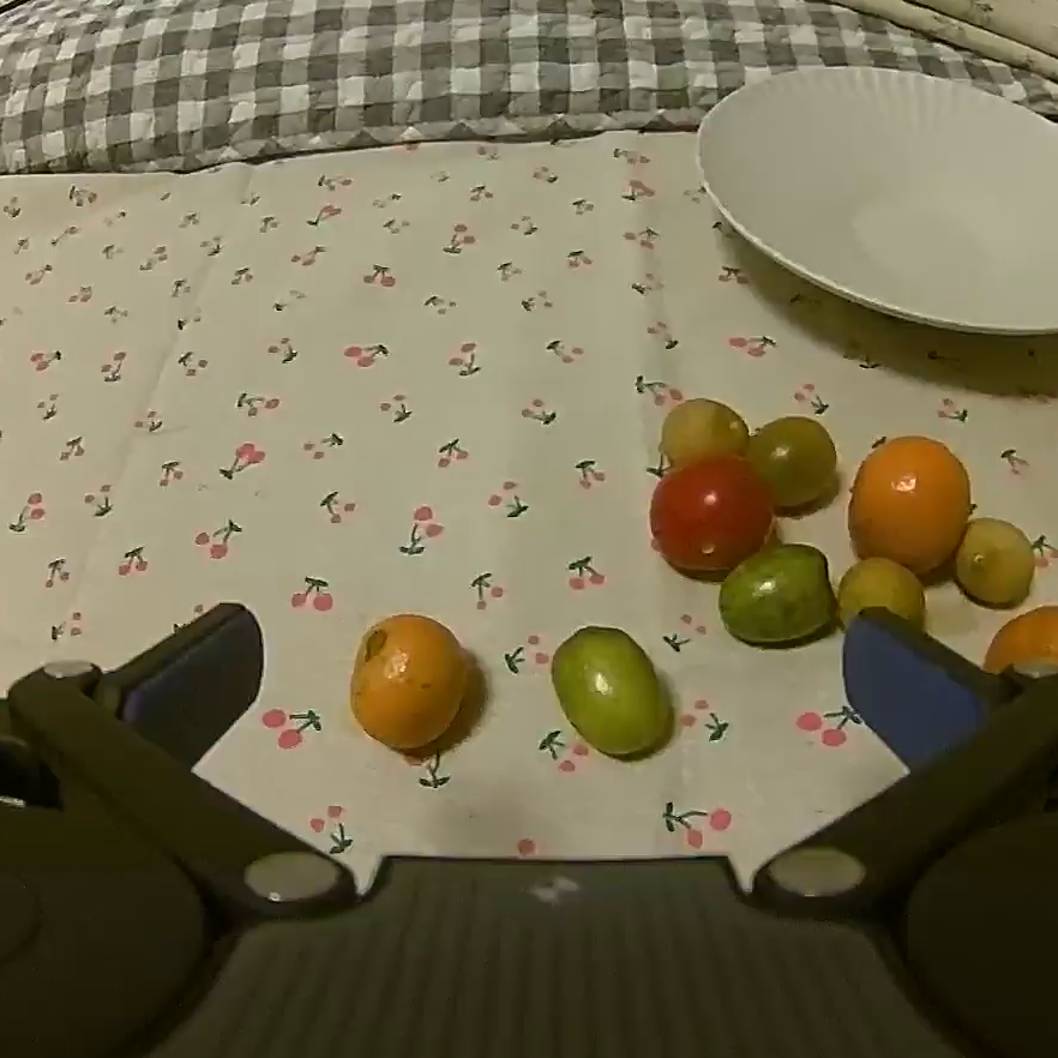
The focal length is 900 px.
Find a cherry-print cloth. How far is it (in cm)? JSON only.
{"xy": [205, 378], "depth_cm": 34.2}
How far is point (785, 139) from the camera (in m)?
0.405
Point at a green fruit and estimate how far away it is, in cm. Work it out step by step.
Location: (609, 690)
Edge pixels: (569, 723), (655, 666)
Span in pixels = sqrt((655 - 569)^2 + (723 - 666)^2) = 103 px
True span ≈ 2.7 cm
Depth = focal length * true span / span in pixels = 900 * 2.7 / 103 = 23.6 cm
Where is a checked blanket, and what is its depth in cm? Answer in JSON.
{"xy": [385, 18], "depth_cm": 45.5}
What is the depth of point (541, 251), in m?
0.386
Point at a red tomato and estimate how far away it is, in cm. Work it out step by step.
Location: (711, 512)
Edge pixels: (658, 549), (761, 478)
Span in pixels = sqrt((761 - 658)^2 + (549 - 478)^2) = 125 px
True span ≈ 3.7 cm
Depth = focal length * true span / span in pixels = 900 * 3.7 / 125 = 26.6 cm
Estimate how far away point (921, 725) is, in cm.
10.6
